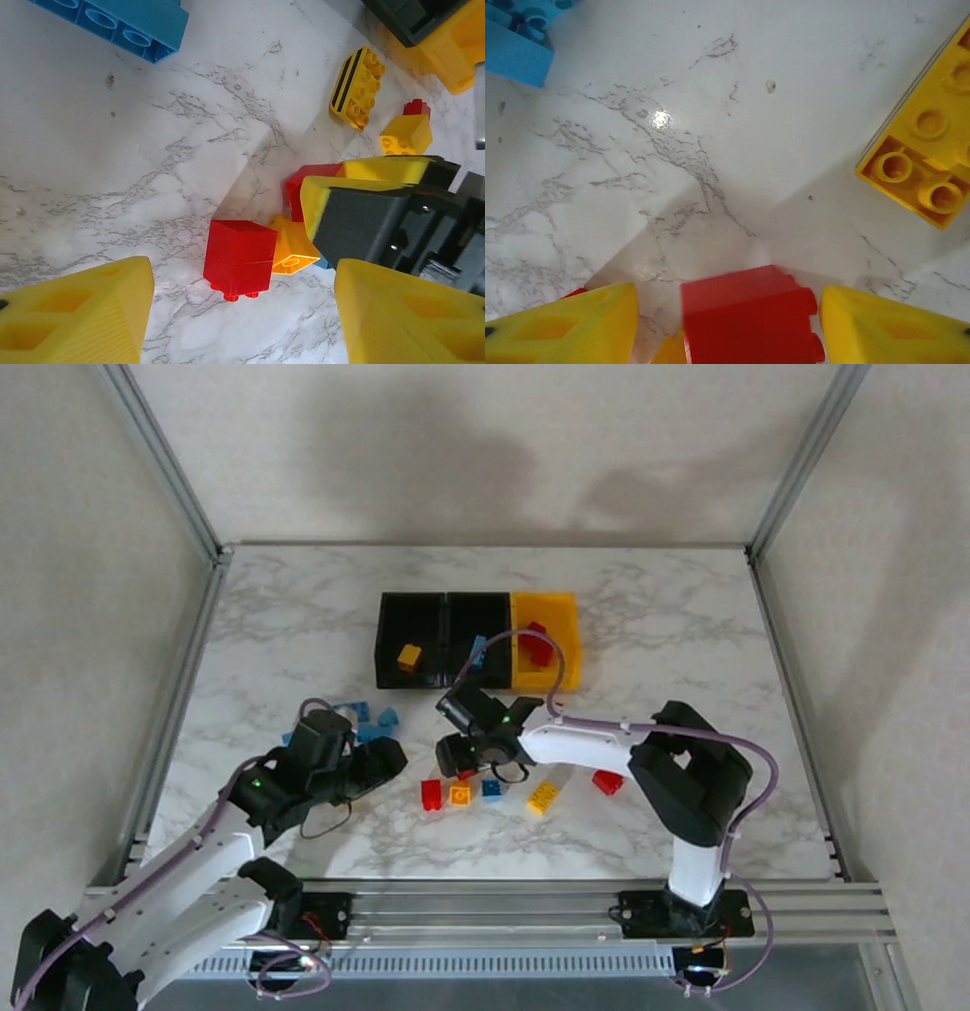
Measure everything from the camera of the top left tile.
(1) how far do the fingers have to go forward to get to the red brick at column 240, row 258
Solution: about 0.058 meters
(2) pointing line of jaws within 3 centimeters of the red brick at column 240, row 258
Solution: no
